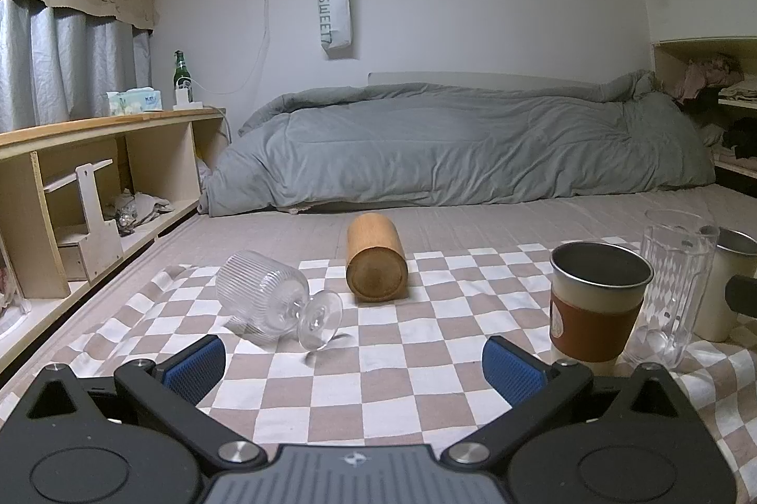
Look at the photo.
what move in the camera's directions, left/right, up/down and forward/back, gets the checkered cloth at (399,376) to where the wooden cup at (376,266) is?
left by 0.014 meters / up by 0.087 meters / forward by 0.115 meters

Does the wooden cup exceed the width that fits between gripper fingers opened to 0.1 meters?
no

